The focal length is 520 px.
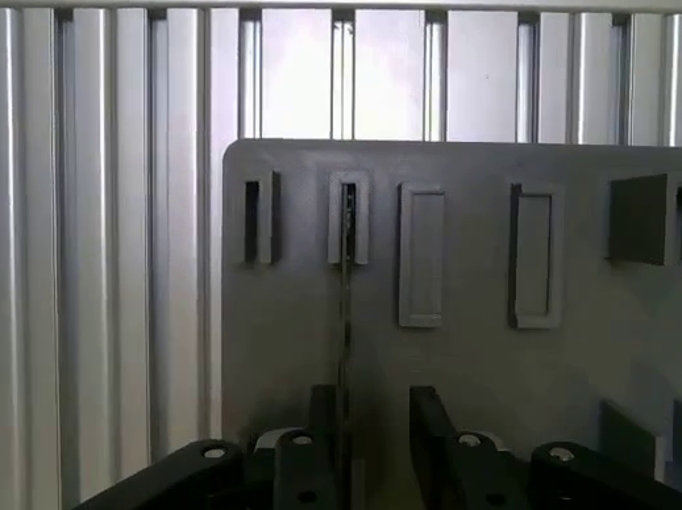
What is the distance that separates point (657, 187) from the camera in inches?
7.21

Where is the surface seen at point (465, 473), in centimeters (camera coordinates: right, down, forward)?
(2.2, 3.9, 9.4)

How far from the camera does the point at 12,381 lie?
223mm

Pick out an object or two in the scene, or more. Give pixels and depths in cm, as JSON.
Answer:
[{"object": "grey holder plate", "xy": [598, 355], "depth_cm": 21.9}, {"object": "ram", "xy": [345, 296], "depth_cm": 21.3}]

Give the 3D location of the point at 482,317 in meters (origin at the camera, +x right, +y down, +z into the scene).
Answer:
(0.059, 0.026, 0.217)

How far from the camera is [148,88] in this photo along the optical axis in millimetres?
218

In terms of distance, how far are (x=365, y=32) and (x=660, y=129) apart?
0.13 meters

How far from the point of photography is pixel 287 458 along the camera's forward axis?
0.10 m

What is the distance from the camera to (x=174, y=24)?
216mm

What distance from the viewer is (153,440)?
0.23 m

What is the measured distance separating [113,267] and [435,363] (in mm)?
143

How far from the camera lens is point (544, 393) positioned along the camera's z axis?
0.22 m

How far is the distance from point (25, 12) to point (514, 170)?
8.56 inches

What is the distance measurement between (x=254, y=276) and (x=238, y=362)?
1.44 inches

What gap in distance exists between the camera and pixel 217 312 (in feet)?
0.73
